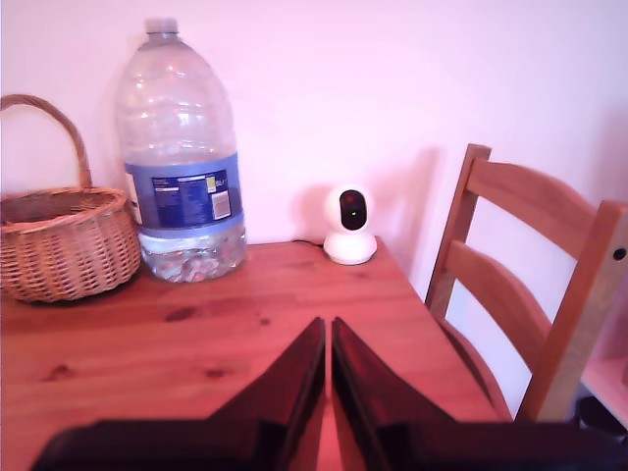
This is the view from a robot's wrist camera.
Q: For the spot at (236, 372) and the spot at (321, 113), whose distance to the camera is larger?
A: spot at (321, 113)
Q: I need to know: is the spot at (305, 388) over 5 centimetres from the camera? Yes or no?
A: yes
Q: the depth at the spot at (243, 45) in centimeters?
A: 65.4
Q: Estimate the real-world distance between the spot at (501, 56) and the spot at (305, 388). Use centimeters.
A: 75.0
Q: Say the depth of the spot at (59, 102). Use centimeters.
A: 65.8
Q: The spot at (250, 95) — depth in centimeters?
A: 68.3
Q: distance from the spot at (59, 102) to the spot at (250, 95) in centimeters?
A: 28.0
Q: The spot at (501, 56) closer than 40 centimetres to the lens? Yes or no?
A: no
